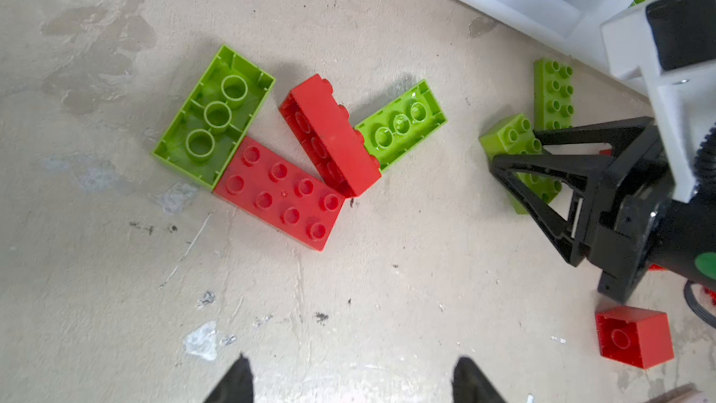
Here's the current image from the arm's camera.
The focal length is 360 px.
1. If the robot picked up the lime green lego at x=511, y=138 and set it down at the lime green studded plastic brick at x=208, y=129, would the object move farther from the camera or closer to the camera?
Closer.
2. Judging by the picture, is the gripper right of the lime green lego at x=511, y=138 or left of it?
Left.
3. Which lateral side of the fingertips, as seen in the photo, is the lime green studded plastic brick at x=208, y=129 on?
Left.
